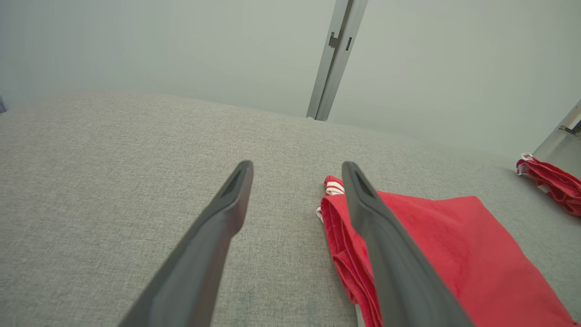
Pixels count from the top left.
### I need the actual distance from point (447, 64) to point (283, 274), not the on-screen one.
79.8 cm.

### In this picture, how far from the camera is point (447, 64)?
67.4 cm.

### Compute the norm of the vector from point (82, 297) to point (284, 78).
63.7 cm.

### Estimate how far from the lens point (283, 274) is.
17.5 cm.

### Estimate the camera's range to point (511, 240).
21.0 cm.

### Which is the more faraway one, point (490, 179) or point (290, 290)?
Point (490, 179).

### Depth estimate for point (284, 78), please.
66.8 cm.

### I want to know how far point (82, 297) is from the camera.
13.5 cm.

